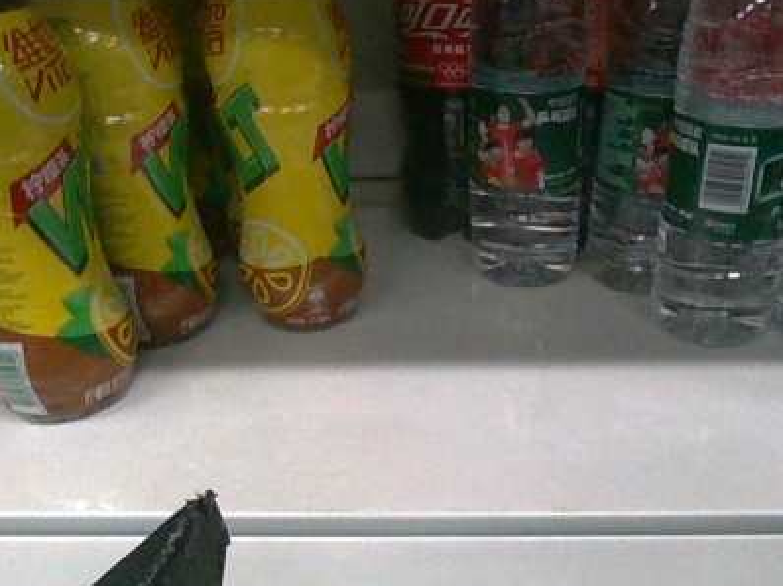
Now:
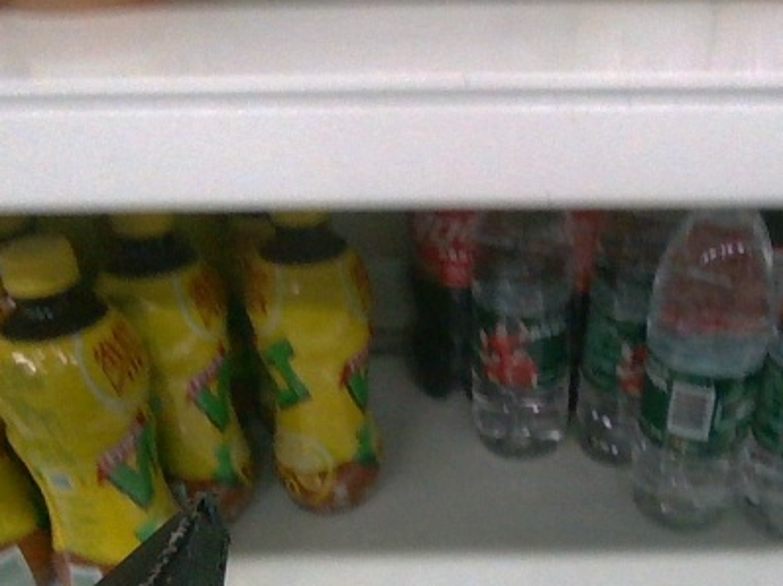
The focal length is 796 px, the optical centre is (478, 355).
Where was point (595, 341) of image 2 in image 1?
[611, 132]
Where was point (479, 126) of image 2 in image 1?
out of view
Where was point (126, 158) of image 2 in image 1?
out of view
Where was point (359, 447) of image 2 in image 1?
[337, 241]
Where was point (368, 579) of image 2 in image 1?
[347, 386]
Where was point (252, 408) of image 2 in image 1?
[217, 214]
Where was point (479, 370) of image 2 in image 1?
[478, 177]
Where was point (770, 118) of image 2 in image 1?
out of view
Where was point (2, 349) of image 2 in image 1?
out of view
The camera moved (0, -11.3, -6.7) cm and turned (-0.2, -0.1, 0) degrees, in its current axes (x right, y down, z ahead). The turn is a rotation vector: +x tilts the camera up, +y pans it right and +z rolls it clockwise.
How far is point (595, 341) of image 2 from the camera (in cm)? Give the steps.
Match in image 1: (611, 132)
Lens distortion: small
Without the rotation = (611, 132) rotated by (0.2, 0.1, 0) degrees = (613, 129)
Disparity in y = 129 - 341 = -212 px
Pixels from centre = 129 - 355 = -226 px
Depth = (focal length * move down - pixels from centre * move ahead) / disparity = (796 * (-11.3) - (-226) * (-6.7)) / (-212) = (-8994.8 - 1514.2) / (-212) = -10509 / (-212) = 49.6 cm
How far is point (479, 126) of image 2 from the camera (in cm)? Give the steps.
Match in image 1: out of view, so can't triangulate
Estimated depth ≈ 22.2 cm
